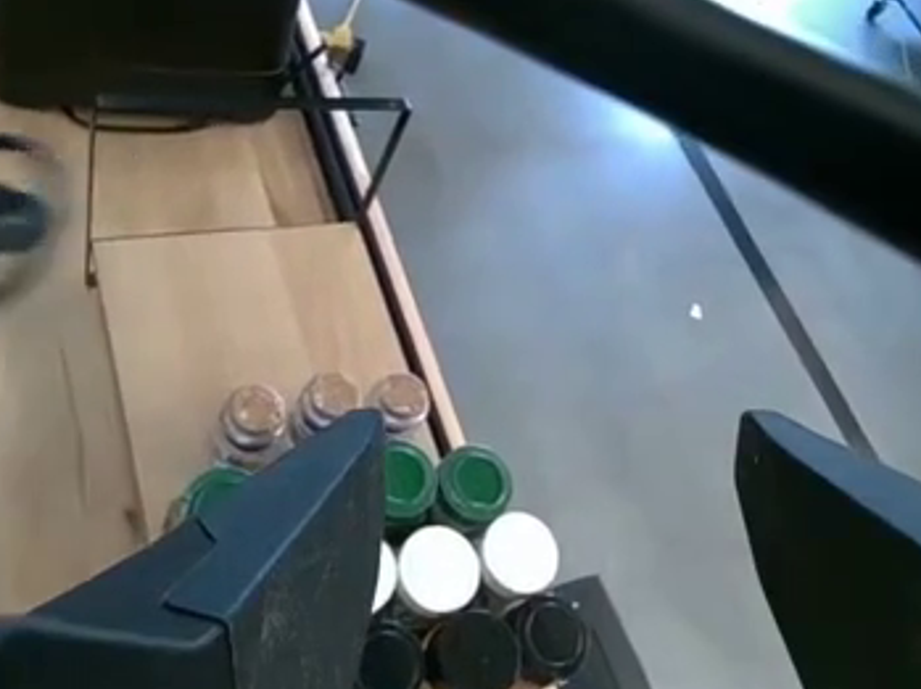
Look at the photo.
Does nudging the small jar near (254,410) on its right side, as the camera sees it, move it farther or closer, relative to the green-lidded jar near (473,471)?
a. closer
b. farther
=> b.
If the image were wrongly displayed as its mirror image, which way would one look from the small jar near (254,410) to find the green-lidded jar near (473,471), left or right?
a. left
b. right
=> a.
